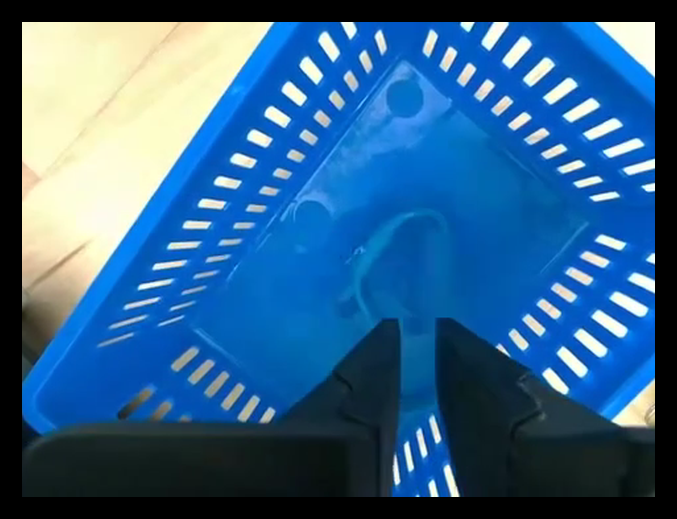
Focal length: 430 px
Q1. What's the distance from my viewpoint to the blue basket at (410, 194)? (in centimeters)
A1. 14.3 cm

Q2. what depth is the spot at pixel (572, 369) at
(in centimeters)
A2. 11.1 cm

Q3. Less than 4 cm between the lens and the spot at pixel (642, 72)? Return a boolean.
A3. False

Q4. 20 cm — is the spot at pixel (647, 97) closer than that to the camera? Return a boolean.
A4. True

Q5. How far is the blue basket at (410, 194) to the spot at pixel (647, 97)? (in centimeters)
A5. 7.4 cm

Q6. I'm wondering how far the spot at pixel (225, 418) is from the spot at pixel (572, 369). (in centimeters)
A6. 11.0 cm

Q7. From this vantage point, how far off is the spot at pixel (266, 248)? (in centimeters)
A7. 15.1 cm

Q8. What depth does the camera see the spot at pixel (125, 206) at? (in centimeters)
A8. 16.0 cm

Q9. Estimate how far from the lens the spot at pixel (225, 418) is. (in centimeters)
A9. 14.6 cm

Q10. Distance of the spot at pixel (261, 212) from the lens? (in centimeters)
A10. 14.1 cm

